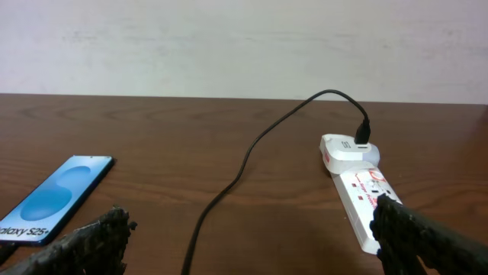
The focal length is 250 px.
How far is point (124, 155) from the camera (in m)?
0.41
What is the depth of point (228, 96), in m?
0.62
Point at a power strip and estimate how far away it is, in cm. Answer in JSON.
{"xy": [351, 159], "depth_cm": 32.2}
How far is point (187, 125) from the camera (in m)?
0.50
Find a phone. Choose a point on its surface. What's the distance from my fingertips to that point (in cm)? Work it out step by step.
Where the fingertips would meet: pixel (241, 227), depth ≈ 9.5 cm
Phone: pixel (33, 224), depth ≈ 28.2 cm
Forward = object depth − fingertip depth = 28.2 − 9.5 = 18.7 cm
Right of the fingertips ≈ -23.9 cm
Down from the fingertips ≈ 6.6 cm
Distance = √(forward² + right² + down²) = √(18.7² + (-23.9)² + 6.6²) = 31.1 cm
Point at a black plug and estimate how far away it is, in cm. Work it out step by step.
Pixel: (363, 132)
Edges: (360, 144), (366, 120)
Size in the image = √((366 − 360)² + (144 − 120)²) = 25 px
True size ≈ 3.3 cm
Depth = focal length × true size ÷ size in the image = 250 × 3.3 ÷ 25 = 33.0 cm
